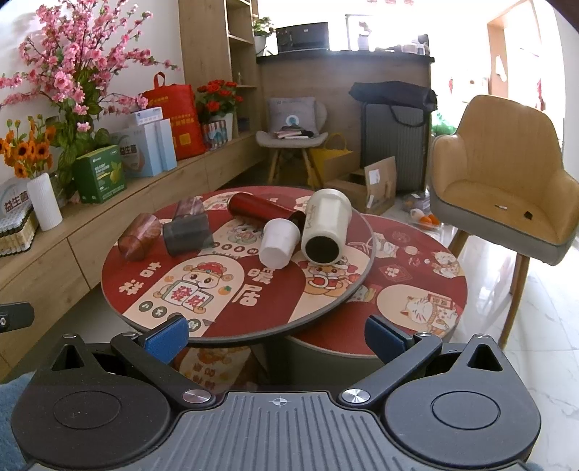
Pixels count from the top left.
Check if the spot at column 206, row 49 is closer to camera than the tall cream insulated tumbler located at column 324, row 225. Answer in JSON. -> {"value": false}
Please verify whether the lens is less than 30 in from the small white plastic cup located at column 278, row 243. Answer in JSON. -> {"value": true}
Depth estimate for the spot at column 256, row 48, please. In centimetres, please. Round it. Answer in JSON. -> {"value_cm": 171}
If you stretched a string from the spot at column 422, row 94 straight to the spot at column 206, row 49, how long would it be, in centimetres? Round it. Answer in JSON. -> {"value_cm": 149}
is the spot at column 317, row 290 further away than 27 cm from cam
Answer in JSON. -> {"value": true}
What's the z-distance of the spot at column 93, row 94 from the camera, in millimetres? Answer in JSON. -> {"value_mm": 777}
